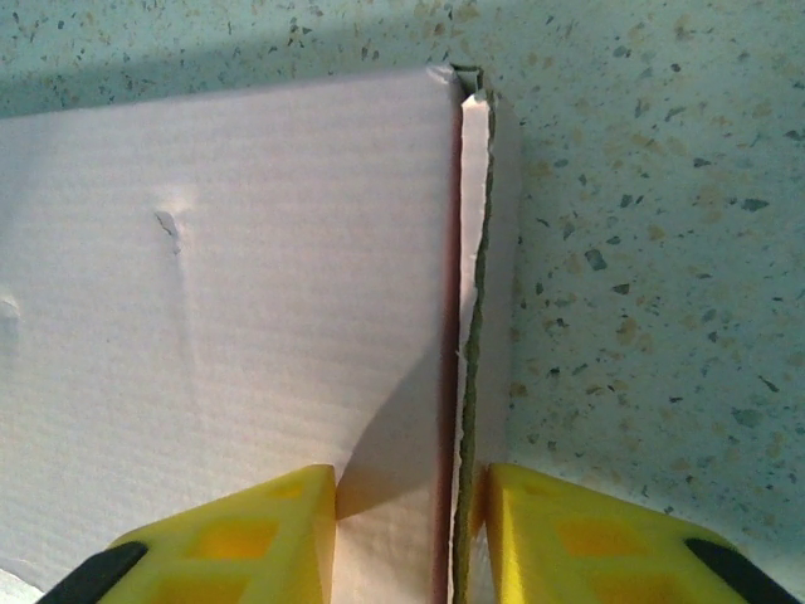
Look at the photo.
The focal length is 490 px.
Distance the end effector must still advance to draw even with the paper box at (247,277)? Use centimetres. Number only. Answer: 2.6
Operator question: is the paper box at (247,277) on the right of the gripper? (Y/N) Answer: N
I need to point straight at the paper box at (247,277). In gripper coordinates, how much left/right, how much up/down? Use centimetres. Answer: 3.4 to the left and 3.2 up
